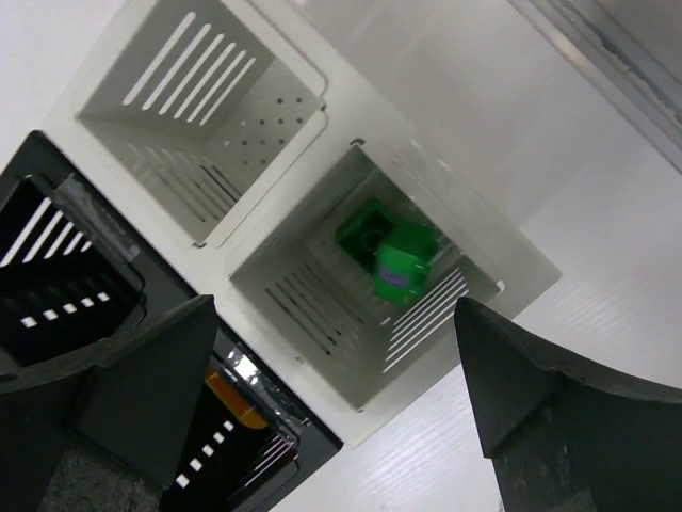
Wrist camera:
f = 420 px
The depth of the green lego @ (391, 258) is 8.8 in.
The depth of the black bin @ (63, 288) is 9.7 in.
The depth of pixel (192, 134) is 9.7 in.
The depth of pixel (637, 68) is 10.0 in.
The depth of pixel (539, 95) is 10.0 in.
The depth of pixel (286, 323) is 6.9 in.
